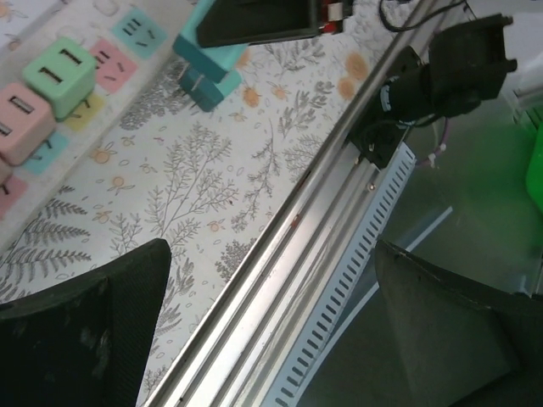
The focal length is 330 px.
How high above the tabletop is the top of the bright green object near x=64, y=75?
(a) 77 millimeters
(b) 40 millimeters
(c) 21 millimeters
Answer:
(a) 77 millimeters
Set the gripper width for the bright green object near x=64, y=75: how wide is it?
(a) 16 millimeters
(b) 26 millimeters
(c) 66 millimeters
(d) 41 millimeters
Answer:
(d) 41 millimeters
